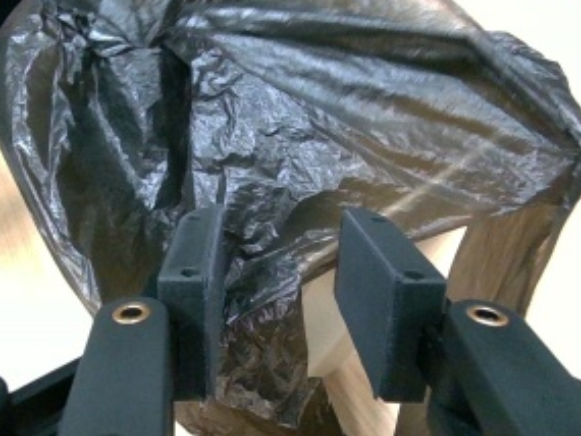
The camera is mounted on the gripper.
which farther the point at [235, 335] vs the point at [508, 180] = point at [508, 180]
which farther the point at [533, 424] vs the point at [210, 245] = point at [210, 245]
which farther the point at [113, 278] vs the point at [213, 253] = point at [113, 278]
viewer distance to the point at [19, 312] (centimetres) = 25.6
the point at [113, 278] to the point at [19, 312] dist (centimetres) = 16.6
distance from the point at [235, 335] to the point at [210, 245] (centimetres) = 3.3
